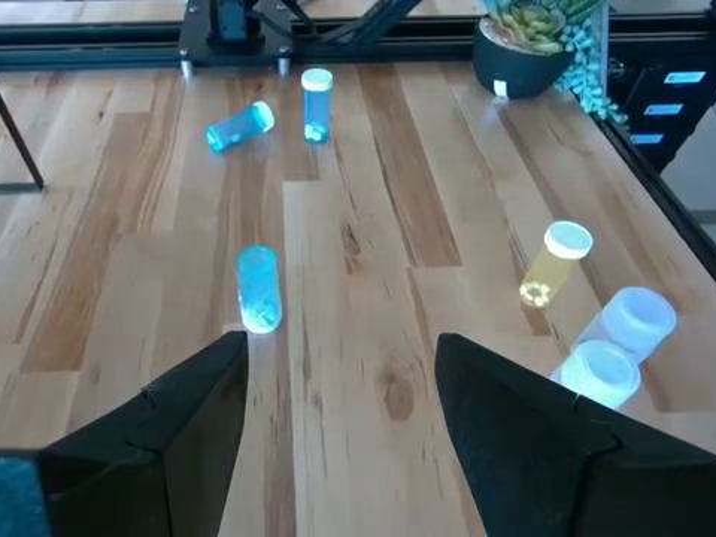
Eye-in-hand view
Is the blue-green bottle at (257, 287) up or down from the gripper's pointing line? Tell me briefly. Shift down.
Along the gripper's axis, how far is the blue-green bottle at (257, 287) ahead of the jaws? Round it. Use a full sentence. Measured along the approach axis, the fingertips are short of the blue-green bottle at (257, 287) by 7 in.
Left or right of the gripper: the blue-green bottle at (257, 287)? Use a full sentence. To center on the blue-green bottle at (257, 287), the arm must translate left.
